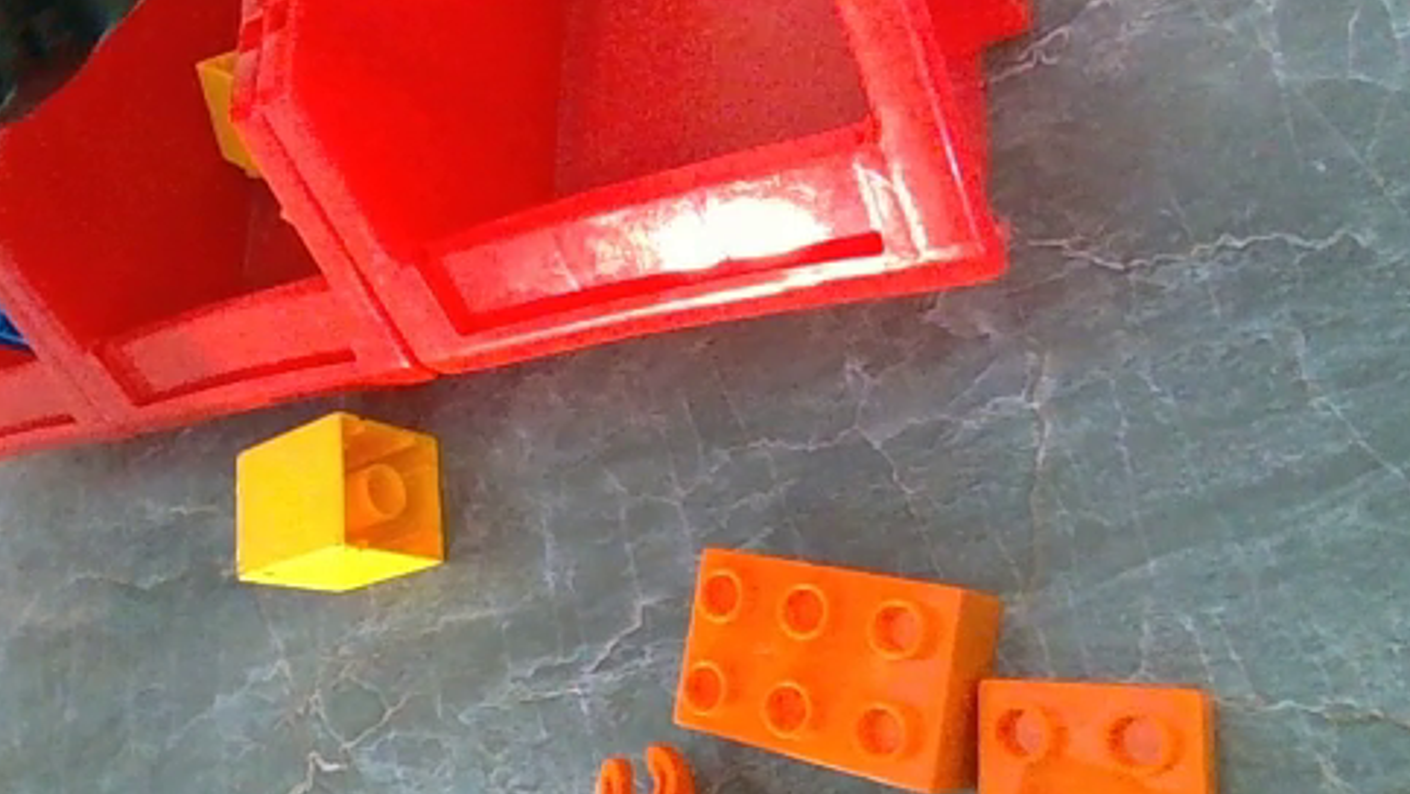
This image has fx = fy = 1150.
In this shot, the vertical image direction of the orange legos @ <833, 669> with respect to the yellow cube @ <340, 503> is down.
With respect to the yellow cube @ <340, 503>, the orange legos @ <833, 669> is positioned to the right in the frame.
